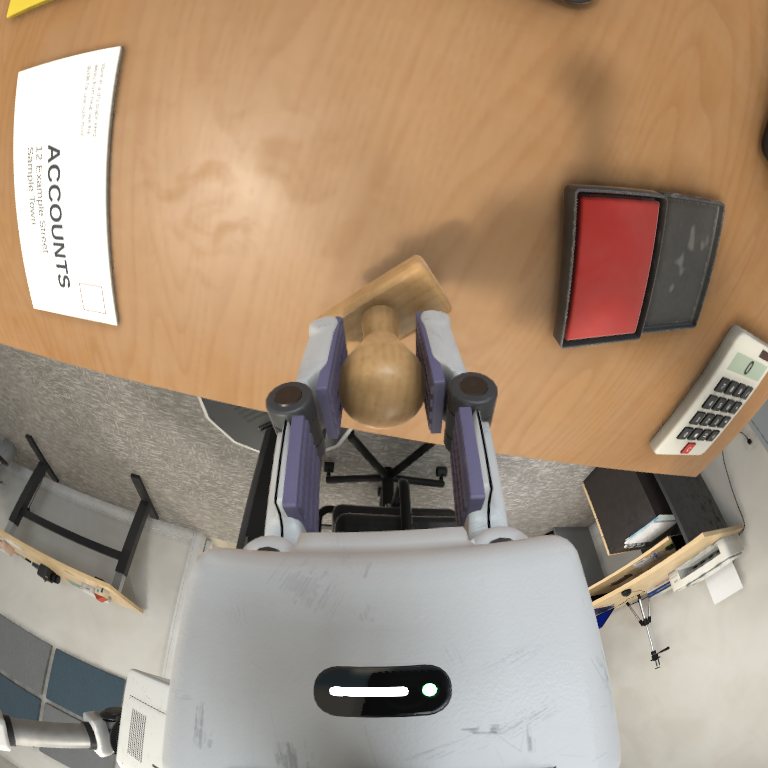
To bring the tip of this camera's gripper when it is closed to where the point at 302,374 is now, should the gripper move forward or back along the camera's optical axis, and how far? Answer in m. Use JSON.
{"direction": "back", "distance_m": 0.023}

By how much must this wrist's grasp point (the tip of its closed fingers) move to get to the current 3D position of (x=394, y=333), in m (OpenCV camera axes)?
(0.005, -0.011, 0.009)

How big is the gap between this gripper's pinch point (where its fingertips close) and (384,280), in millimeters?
39

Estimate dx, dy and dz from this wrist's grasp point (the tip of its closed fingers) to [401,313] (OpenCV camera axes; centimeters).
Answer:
(0.9, -2.2, 2.2)

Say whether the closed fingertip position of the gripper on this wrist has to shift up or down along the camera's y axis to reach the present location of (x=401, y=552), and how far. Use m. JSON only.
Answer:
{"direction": "down", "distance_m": 0.038}

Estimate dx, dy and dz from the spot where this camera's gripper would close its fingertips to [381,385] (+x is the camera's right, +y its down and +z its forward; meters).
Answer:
(0.000, 0.010, -0.024)

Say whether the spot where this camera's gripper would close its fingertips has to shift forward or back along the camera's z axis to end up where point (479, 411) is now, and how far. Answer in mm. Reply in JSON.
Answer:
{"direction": "back", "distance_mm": 37}

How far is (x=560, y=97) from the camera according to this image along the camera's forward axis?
132 mm

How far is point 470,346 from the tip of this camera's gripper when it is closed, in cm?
12.3

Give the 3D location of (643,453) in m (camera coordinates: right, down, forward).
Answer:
(0.308, 0.083, 0.339)

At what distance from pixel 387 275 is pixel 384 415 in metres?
0.070

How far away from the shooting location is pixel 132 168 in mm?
149

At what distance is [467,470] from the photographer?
3.21 inches

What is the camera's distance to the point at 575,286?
0.639 feet

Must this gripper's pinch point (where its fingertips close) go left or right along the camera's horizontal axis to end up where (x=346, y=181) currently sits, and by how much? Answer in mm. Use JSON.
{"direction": "left", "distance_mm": 19}

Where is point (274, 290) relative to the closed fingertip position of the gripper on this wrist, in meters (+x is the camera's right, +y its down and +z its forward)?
(-0.068, -0.049, 0.075)

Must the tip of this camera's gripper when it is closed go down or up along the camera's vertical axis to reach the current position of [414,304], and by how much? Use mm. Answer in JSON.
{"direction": "up", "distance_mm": 26}

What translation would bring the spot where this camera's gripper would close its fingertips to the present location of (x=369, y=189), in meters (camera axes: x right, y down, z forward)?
(-0.007, -0.096, 0.037)
